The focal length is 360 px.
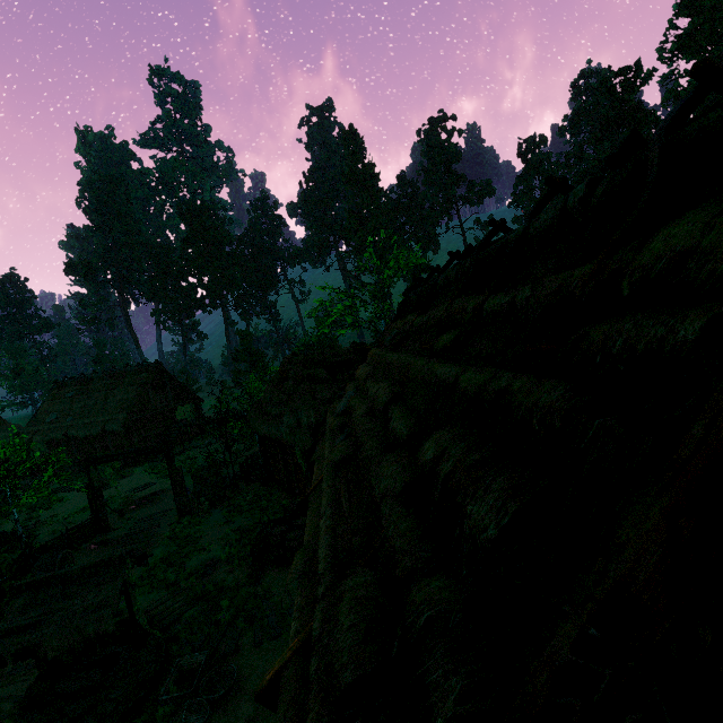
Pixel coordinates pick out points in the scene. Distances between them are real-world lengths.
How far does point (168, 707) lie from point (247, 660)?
1.61 metres

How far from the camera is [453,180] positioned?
50156 mm

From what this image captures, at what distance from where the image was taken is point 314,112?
2557 inches

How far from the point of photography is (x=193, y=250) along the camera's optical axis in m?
53.2

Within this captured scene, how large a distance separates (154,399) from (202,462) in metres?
10.2

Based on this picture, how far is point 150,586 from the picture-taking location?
11.6m

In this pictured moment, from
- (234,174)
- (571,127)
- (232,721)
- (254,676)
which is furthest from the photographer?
(234,174)

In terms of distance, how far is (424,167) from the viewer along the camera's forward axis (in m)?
54.5

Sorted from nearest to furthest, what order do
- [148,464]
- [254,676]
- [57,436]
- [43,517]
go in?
[254,676] → [43,517] → [148,464] → [57,436]

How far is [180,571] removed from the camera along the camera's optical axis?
40.3 feet

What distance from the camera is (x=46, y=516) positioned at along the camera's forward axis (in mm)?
20719

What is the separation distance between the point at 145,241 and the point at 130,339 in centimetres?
2854

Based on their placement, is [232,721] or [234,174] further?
[234,174]

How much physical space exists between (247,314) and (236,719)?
6020cm

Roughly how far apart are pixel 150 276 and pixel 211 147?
106ft

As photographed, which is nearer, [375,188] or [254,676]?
[254,676]

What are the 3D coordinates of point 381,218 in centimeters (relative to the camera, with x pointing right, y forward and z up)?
(295, 5400, 2135)

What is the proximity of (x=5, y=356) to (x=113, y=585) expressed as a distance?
8098 cm

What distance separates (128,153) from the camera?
231ft

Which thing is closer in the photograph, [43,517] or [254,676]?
[254,676]

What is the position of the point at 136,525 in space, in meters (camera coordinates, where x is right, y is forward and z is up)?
(-10.52, 16.88, -7.67)

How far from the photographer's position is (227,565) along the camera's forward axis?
12.1 meters

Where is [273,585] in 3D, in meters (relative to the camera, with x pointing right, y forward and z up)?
(-2.57, 10.61, -6.58)
